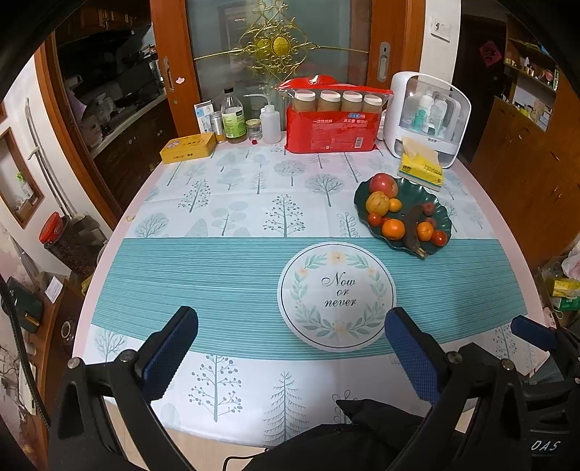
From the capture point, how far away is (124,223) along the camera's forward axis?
0.481 meters

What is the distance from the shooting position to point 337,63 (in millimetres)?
572

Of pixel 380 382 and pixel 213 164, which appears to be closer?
pixel 380 382

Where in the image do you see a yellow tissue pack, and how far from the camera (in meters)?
(421, 167), 0.509 meters

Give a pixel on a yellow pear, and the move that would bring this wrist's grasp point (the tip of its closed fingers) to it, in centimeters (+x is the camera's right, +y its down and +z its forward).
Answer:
(377, 202), offset (18.0, -12.3, 29.1)

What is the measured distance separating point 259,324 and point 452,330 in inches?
13.43

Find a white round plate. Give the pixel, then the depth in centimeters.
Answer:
(336, 295), 35.7 centimeters

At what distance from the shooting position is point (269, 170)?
579 millimetres

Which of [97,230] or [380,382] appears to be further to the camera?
[97,230]

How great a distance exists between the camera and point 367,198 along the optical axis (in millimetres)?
482

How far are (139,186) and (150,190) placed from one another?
3.765 ft

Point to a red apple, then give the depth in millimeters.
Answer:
(383, 184), 446 millimeters

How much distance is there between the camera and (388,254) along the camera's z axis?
404mm

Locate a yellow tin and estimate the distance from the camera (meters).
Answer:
(189, 147), 0.617 meters

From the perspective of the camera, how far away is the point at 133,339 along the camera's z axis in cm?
30.3

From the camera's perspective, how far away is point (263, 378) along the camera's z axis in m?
0.279

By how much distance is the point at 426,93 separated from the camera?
0.499m

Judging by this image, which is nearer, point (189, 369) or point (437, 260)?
point (189, 369)

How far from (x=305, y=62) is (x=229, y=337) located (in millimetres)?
812

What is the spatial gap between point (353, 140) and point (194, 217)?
0.499 meters

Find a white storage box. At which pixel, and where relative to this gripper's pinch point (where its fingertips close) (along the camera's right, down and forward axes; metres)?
[428, 116], offset (0.455, -0.457, 0.401)

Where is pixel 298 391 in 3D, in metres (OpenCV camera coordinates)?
(0.014, 0.205, 0.266)

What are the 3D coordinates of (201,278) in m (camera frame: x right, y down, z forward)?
(-0.160, 0.059, 0.382)
